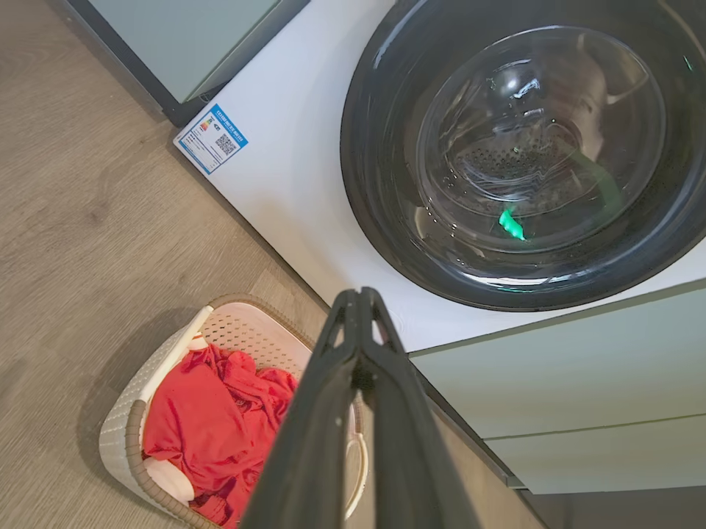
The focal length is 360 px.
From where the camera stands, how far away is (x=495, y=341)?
28.24 inches

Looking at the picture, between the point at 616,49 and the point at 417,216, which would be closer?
the point at 616,49

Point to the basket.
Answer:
(118,441)

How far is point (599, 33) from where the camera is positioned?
340 mm

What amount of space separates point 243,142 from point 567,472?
1.23 meters

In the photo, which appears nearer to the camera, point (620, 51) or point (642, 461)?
point (620, 51)

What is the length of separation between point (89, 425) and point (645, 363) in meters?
0.89

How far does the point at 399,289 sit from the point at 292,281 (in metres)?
0.22

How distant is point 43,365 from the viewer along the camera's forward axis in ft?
1.29

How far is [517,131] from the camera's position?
447mm

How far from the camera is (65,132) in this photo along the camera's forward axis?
0.49 m

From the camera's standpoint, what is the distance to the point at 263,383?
512 millimetres

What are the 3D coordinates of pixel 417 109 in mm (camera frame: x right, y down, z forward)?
(81, -195, 443)

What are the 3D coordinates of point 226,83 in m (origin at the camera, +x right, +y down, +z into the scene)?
(-0.179, -0.256, 0.505)

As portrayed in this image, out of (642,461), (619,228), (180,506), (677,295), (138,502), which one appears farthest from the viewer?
(642,461)

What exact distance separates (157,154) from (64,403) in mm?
384

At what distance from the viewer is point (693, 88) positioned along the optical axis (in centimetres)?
33.7

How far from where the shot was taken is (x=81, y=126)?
1.683 feet
